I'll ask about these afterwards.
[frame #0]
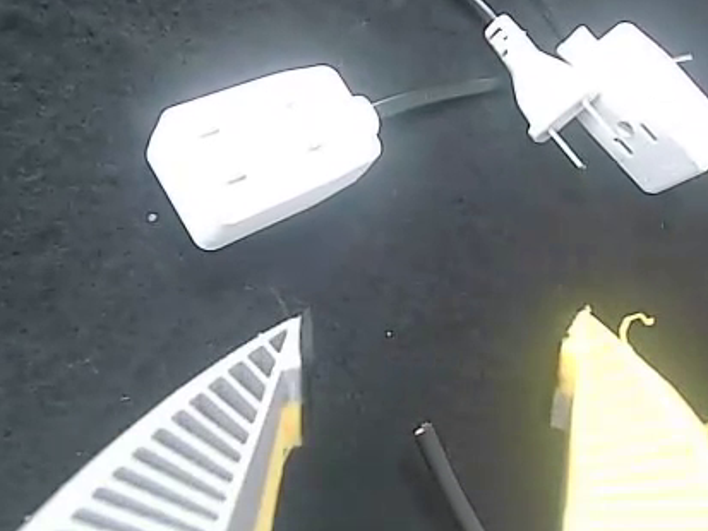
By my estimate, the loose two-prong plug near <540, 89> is 22.3 cm from the camera.
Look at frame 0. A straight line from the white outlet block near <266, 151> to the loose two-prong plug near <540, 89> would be 9.0 cm long.
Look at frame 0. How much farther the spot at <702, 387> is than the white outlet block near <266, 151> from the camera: 4.9 cm.
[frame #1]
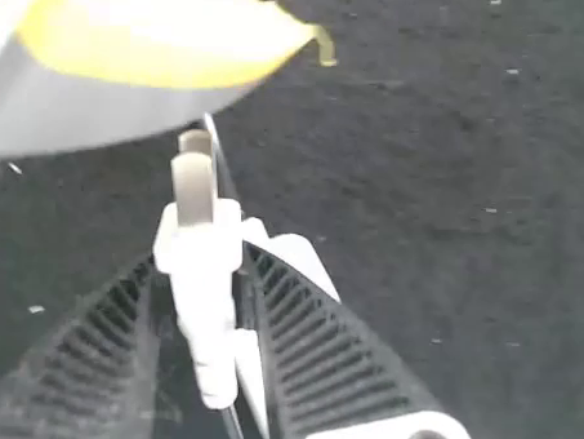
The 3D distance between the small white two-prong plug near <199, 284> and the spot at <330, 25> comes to 10.1 cm.
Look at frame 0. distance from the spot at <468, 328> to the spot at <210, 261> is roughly 6.9 cm
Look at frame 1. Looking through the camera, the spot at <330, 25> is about 17.4 cm away.
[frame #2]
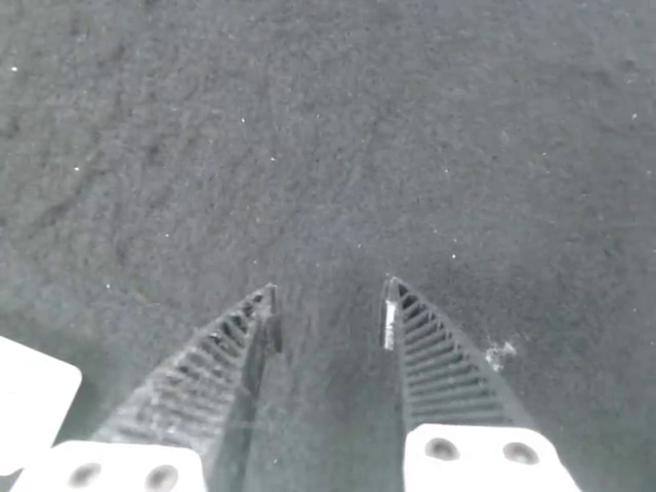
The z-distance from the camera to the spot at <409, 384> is 9.3 cm.
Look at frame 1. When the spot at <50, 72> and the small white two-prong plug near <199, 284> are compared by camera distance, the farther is the small white two-prong plug near <199, 284>.
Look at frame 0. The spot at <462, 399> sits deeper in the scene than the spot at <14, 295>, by 2.9 cm.
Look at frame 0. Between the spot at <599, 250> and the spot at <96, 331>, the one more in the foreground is the spot at <96, 331>.
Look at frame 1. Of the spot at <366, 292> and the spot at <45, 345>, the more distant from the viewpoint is the spot at <366, 292>.
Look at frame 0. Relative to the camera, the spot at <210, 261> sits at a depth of 18.4 cm.
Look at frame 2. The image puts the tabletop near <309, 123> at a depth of 16.3 cm.
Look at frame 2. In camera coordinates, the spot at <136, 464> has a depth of 7.3 cm.
